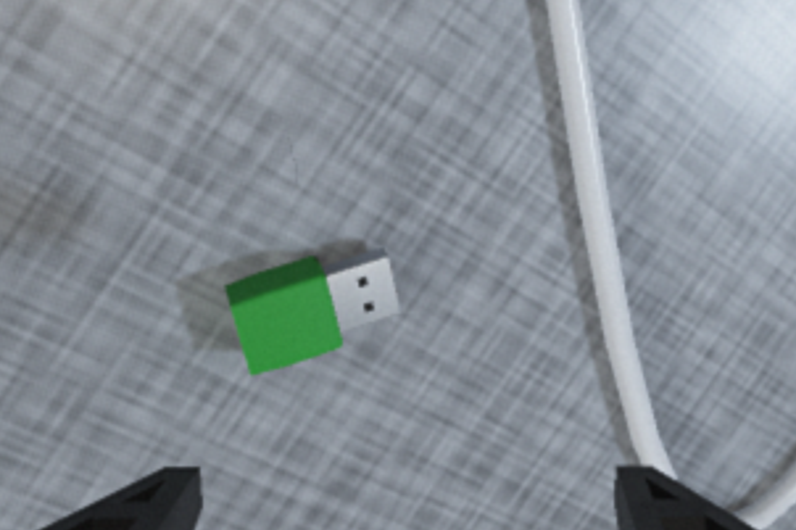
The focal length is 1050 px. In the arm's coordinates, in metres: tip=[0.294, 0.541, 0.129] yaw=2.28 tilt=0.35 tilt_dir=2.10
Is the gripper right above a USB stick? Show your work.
USB stick: pixel (309, 307)
Spot straight below the gripper: (324, 306)
Gap right in the image ≈ -0.002 m
Gap up in the image ≈ 0.001 m
Image right, in the arm's axes = (cos(yaw), sin(yaw)) = (cos(2.28), sin(2.28)) = (-0.651, 0.759)
Image up, in the arm's axes = (-sin(yaw), cos(yaw)) = (-0.759, -0.651)
Move = gap right · image right + gap up · image up = -0.002 · (-0.651, 0.759) + 0.001 · (-0.759, -0.651) = (0.001, -0.002) m
Target = tip + move = (0.294, 0.541) + (0.001, -0.002) = (0.295, 0.539) m
Distance to move = √(0.001² + (-0.002)²) = 0.002 m
Lined up (within 0.02 m)? 0.002 < 0.02, so yes
